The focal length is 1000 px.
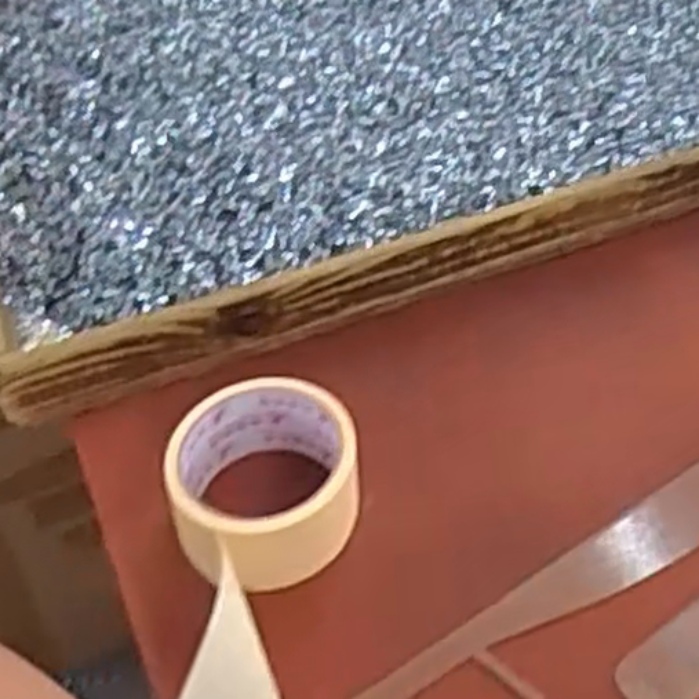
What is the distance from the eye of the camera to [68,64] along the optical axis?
2.630 feet

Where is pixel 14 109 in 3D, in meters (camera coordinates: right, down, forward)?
(-0.247, -0.180, 0.759)

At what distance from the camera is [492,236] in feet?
2.075

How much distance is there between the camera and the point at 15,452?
0.973 m

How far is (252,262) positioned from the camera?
64.9 cm

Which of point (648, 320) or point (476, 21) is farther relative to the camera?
point (476, 21)

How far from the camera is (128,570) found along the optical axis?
55.1 cm

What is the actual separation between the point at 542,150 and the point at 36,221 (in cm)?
35.2

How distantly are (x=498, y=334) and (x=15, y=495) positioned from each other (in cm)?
59.8

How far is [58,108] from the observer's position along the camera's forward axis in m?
0.755

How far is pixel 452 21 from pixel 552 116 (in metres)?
0.160

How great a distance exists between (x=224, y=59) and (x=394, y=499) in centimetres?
41.7

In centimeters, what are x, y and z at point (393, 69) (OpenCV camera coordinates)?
(3.4, -22.7, 79.3)

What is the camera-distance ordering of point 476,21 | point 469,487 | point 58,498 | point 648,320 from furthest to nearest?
point 58,498 > point 476,21 > point 648,320 > point 469,487

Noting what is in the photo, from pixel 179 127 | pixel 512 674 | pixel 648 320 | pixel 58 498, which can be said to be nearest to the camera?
pixel 512 674

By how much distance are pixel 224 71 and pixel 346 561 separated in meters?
0.424

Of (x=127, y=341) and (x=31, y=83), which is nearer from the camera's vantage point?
(x=127, y=341)

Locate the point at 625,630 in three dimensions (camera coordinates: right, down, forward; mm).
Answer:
(135, 135, 501)

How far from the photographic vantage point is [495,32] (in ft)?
2.733

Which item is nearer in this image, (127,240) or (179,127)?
(127,240)

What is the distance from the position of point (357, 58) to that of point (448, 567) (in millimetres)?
448

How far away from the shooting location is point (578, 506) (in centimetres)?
55.1

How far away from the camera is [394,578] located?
1.725 feet
